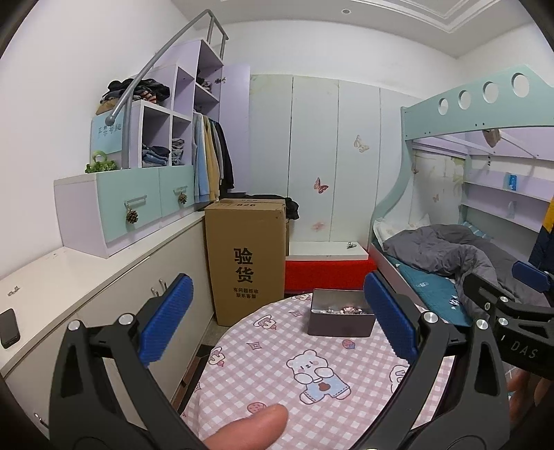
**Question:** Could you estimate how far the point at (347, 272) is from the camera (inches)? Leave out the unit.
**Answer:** 60.9

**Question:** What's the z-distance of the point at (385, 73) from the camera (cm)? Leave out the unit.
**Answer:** 150.9

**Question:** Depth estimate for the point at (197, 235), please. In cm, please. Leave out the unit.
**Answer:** 109.7

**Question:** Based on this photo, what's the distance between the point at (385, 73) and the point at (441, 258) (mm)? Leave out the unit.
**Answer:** 1666

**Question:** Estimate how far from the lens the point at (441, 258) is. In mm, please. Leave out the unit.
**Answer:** 1070

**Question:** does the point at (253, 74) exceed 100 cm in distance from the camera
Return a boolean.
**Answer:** true

